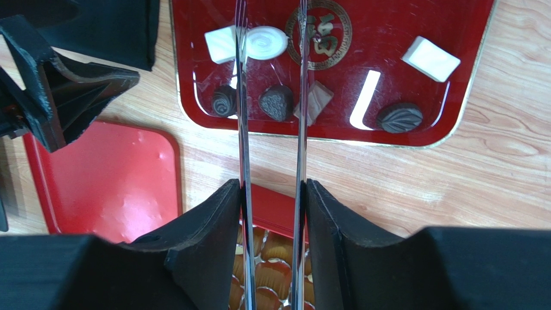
Q: Seen in this image, does the white cube at (425, 56) lie left or right of the gripper?
A: right
Q: Is the straight-line distance from the robot's fingertips to the glossy dark-red tray at (377, 26) more than 40 centimeters? (Y/N)
A: N
